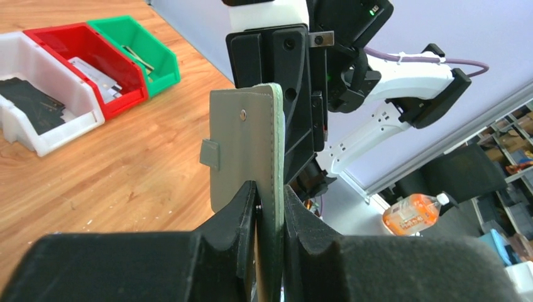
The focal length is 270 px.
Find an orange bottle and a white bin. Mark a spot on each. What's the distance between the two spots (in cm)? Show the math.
Orange bottle: at (412, 215), depth ≈ 83.3 cm
White bin: at (28, 63), depth ≈ 45.3 cm
Difference in the image plane ≈ 91.2 cm
Depth difference = 83.3 − 45.3 = 38.0 cm
Straight-line distance = √(difference in the image plane² + depth difference²) = √(91.2² + 38.0²) = 98.8 cm
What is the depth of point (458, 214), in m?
3.850
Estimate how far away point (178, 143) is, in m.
0.599
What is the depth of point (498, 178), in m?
2.167
